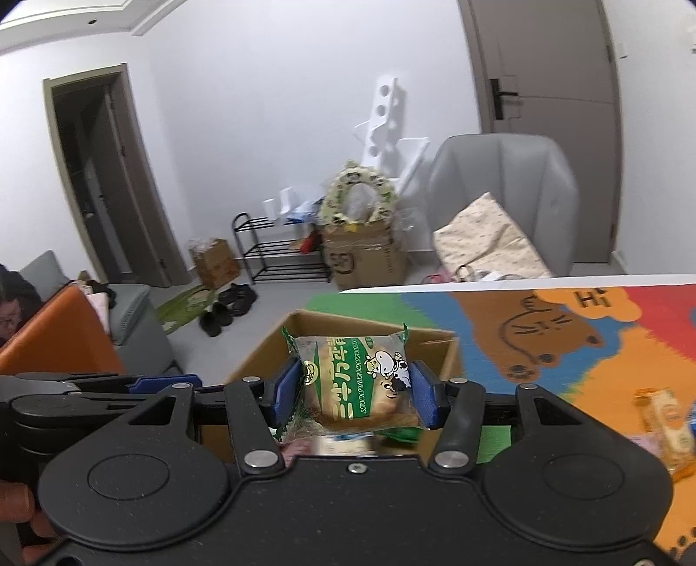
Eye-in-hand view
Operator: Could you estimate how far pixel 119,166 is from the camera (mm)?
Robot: Its depth is about 2018 mm.
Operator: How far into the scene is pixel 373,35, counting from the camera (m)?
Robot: 1.412 m, roughly.
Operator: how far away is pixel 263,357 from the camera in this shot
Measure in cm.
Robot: It's 26.9 cm away.
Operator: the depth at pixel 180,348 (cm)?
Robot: It's roughly 178.4 cm from the lens.
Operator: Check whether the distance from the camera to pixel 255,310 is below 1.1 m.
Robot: no
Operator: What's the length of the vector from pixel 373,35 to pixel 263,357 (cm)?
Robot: roughly 186.3 cm
